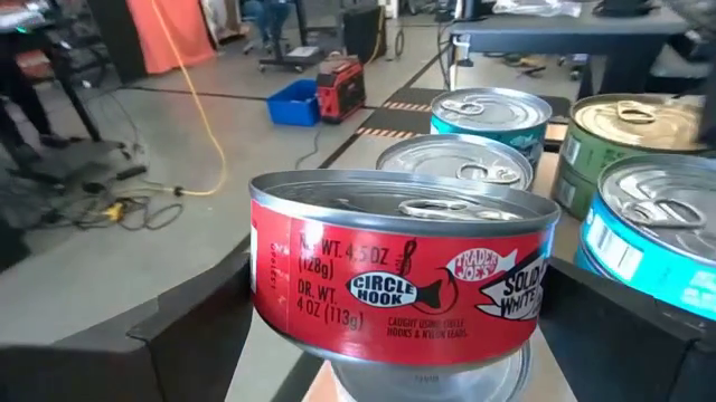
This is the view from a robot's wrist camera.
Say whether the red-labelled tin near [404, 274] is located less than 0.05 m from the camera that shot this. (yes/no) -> No
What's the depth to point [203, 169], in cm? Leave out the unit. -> 248.9
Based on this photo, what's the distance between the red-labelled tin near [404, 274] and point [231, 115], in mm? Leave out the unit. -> 3482
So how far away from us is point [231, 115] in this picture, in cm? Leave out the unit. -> 324.5
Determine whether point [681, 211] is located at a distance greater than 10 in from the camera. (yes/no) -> No
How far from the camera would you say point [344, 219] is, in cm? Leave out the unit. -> 7.3
